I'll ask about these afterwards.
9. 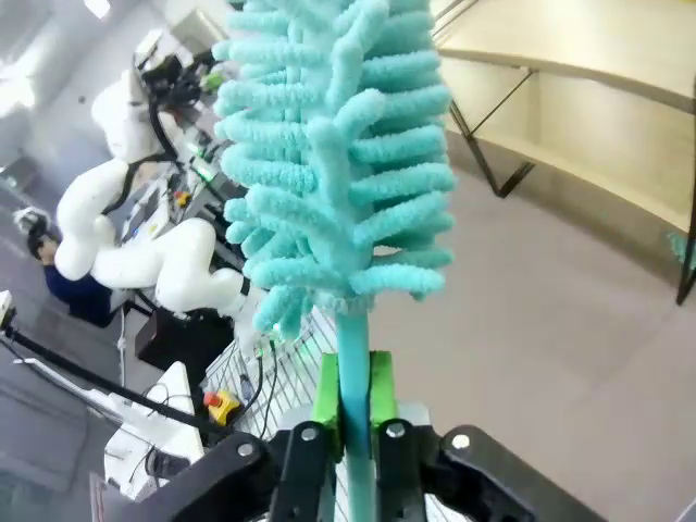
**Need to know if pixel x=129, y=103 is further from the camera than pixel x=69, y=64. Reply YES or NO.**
NO

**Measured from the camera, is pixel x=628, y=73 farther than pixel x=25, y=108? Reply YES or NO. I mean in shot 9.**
NO

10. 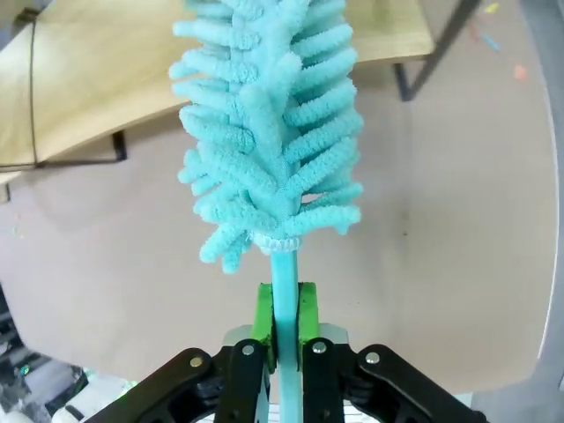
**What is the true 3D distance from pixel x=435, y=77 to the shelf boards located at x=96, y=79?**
around 37 cm

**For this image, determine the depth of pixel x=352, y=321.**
around 40 cm

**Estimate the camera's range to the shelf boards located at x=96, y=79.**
around 25 cm

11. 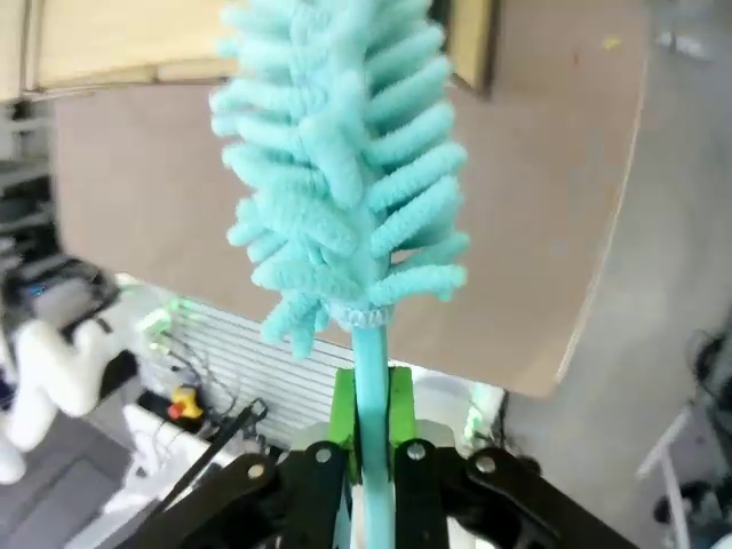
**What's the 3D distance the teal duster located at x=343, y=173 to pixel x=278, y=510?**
around 9 cm

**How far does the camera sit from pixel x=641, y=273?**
around 124 cm

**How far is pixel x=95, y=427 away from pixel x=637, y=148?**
around 450 cm

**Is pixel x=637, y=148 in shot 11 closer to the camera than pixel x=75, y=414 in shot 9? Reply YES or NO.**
YES

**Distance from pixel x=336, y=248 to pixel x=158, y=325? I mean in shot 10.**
around 32 cm

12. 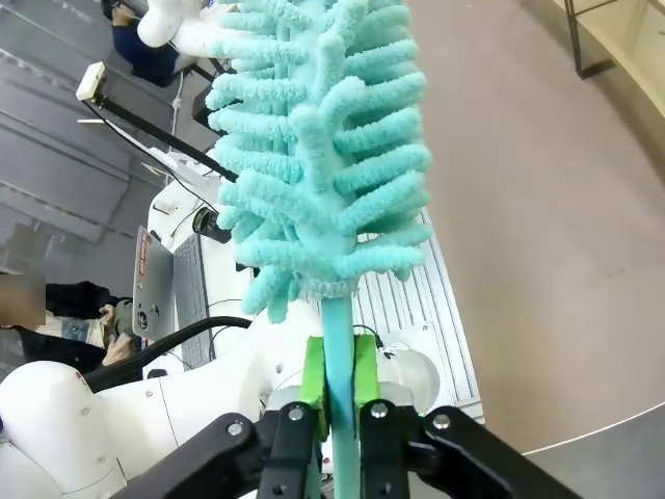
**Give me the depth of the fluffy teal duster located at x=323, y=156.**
around 10 cm

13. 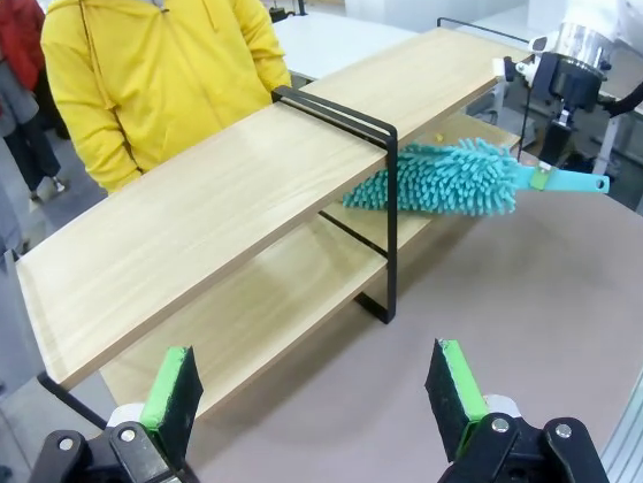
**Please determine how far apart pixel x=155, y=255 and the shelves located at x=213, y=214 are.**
around 7 cm

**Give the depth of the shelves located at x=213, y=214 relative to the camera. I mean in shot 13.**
around 41 cm

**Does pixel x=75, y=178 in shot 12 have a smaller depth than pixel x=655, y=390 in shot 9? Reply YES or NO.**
NO

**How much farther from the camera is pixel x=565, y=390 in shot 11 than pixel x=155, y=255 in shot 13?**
113 cm

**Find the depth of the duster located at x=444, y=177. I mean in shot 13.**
around 56 cm

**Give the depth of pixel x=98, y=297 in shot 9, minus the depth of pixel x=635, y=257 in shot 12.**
198 cm

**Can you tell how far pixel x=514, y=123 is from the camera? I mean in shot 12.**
around 64 cm

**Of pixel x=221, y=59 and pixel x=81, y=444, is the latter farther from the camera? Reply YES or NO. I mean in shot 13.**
NO

